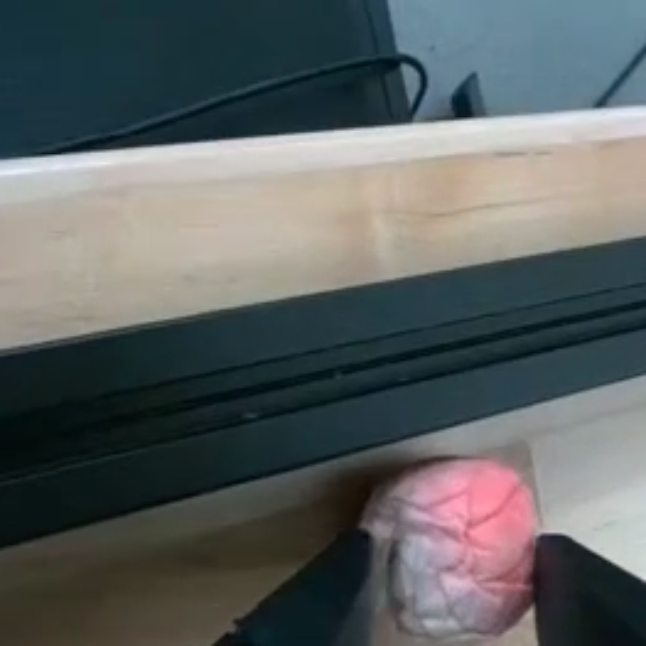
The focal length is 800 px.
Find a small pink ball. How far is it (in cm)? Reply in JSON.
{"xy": [455, 544], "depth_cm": 10.4}
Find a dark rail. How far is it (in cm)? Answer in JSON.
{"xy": [82, 445], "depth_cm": 8.5}
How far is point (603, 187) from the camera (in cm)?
13.3
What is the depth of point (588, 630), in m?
0.083
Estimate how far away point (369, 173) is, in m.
0.116
